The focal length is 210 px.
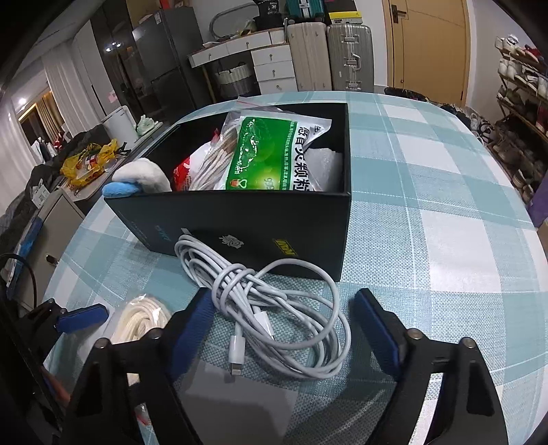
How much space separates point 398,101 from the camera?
0.332 meters

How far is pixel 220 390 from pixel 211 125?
222mm

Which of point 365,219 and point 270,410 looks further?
point 365,219

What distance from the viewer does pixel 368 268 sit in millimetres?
133

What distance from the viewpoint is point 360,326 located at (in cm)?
11.1

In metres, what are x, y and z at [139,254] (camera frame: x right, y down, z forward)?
(-0.146, 0.018, 0.176)

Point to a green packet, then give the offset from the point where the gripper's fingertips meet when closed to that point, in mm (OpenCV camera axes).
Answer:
(271, 154), offset (-9, -89, -3)

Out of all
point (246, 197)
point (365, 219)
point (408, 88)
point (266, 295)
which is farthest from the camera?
point (408, 88)

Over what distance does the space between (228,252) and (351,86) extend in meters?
1.787

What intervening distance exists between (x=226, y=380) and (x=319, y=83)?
189.7 centimetres

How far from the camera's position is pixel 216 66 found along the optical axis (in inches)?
60.46

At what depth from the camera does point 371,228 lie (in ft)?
0.498

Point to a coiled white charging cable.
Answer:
(274, 308)

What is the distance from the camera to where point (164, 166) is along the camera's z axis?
0.575 feet

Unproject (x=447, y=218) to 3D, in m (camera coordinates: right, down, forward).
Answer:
(0.144, -0.017, 0.144)

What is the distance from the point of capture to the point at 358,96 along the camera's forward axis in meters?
0.354

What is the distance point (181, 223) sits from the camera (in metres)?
0.116

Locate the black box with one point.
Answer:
(240, 226)

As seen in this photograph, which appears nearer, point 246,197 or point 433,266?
point 246,197

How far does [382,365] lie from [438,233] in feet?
0.403
